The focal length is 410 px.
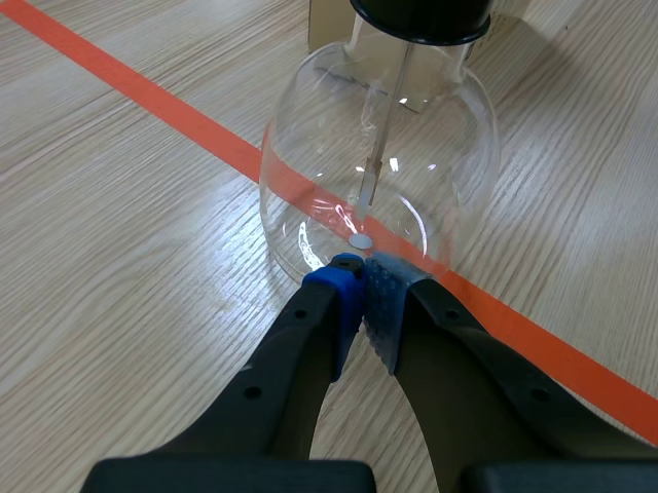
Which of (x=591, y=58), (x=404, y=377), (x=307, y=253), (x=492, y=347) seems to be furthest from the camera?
(x=591, y=58)

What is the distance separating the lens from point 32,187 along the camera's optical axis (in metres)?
0.20

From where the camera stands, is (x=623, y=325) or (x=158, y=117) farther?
(x=158, y=117)

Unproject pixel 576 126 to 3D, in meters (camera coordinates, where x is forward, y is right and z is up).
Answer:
(0.272, 0.166, 0.087)

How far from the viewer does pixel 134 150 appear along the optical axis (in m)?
0.22

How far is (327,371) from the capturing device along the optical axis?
103mm

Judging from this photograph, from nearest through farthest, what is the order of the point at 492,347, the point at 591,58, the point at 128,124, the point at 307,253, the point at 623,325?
the point at 492,347 < the point at 307,253 < the point at 623,325 < the point at 128,124 < the point at 591,58

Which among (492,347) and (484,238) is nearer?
(492,347)

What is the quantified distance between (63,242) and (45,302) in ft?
0.10

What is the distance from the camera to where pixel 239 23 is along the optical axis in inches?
11.73

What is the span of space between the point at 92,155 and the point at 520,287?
237mm

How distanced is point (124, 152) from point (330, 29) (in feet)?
0.52

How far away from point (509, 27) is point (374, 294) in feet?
1.05

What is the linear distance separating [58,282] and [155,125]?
0.11 metres

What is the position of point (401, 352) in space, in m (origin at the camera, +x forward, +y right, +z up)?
(0.109, 0.019, -0.026)

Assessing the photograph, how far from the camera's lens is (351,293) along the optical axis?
0.374ft

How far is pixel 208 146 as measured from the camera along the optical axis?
0.23 metres

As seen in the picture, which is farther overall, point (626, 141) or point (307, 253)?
point (626, 141)

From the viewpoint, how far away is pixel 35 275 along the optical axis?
18.0cm

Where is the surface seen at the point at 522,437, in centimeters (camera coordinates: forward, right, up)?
(6.2, 2.9, -2.8)

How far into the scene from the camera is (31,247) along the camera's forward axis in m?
0.19

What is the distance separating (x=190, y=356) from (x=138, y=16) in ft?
0.86

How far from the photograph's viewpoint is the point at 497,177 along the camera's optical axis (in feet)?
0.79
